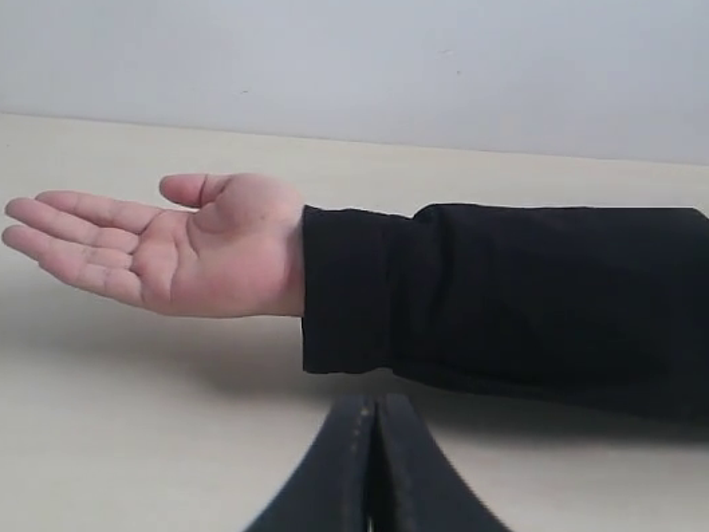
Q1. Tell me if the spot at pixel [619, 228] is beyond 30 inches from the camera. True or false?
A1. False

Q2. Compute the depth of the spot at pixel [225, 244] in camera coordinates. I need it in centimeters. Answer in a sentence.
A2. From where the picture was taken, the spot at pixel [225, 244] is about 32.8 centimeters away.

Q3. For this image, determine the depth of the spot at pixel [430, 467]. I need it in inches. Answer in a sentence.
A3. The depth of the spot at pixel [430, 467] is 3.6 inches.

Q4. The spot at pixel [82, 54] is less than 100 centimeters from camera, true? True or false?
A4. True

